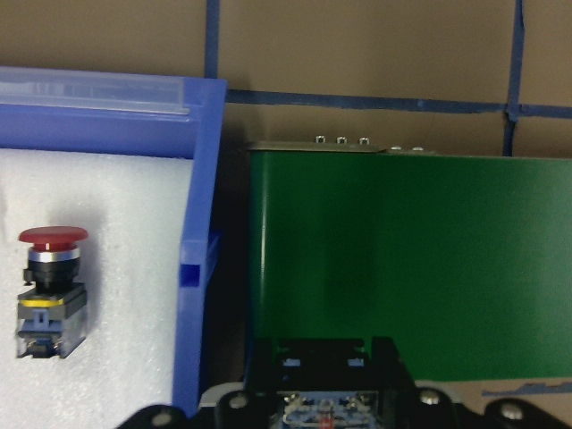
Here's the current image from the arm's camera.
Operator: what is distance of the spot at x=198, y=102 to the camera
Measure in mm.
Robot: 249
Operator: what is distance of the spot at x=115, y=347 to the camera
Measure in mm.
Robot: 286
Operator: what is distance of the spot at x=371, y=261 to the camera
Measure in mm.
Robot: 259
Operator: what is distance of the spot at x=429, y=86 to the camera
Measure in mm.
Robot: 335
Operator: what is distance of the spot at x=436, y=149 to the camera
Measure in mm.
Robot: 339
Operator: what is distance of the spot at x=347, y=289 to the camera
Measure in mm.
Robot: 258
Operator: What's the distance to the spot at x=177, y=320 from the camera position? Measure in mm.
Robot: 185
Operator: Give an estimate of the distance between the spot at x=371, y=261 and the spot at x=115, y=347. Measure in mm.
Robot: 184
